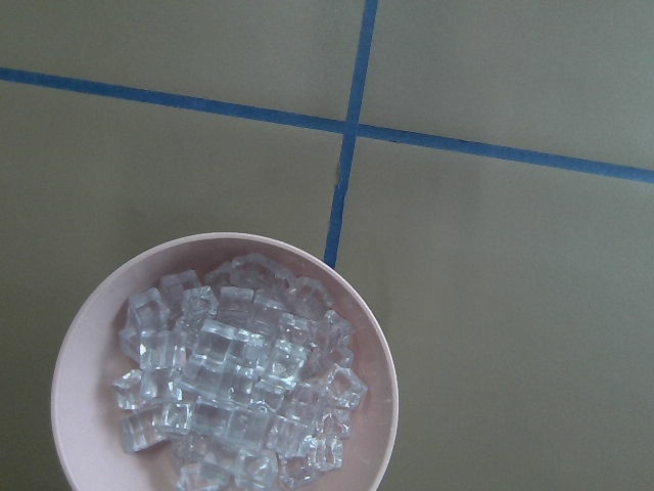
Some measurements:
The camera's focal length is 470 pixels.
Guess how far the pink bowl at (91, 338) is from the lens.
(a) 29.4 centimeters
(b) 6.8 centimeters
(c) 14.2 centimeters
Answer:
(a) 29.4 centimeters
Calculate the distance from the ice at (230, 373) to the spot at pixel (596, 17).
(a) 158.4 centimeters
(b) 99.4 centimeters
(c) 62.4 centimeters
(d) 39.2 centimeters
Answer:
(d) 39.2 centimeters
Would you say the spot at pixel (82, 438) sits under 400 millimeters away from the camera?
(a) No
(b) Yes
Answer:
(b) Yes
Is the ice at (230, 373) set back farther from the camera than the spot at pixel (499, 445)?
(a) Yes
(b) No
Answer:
(b) No
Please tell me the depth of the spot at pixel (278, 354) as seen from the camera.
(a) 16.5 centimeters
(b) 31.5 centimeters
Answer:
(b) 31.5 centimeters
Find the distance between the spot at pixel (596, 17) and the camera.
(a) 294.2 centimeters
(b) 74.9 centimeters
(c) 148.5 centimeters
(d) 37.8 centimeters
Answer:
(d) 37.8 centimeters
